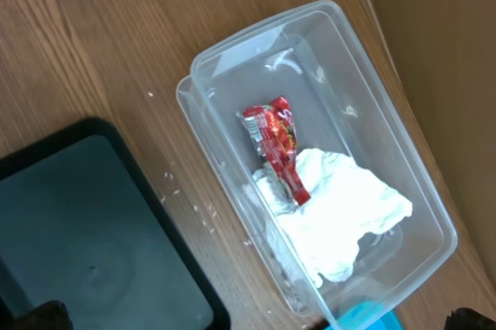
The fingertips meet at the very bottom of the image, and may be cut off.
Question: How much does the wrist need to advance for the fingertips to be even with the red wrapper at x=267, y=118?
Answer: 0.387 m

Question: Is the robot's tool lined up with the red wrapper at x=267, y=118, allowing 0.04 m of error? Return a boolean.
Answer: false

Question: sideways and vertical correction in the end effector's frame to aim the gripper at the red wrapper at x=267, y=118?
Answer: right 0.008 m and down 0.064 m

